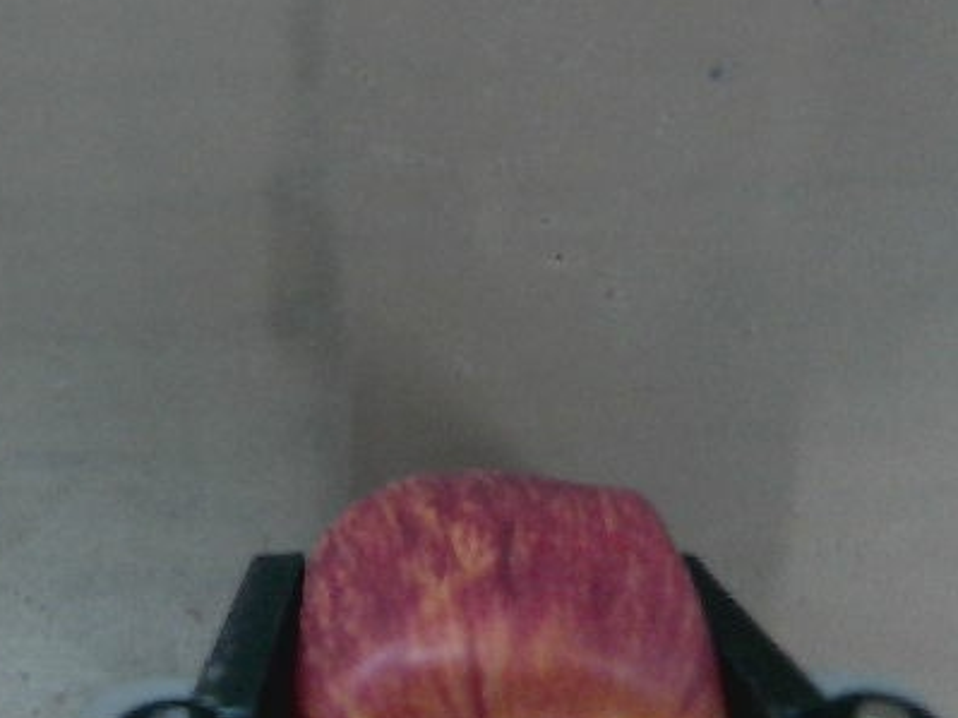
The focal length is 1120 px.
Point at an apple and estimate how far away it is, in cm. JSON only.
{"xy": [507, 630], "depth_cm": 11.9}
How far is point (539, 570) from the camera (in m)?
0.125
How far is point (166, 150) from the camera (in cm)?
17.3
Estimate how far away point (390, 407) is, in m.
0.176
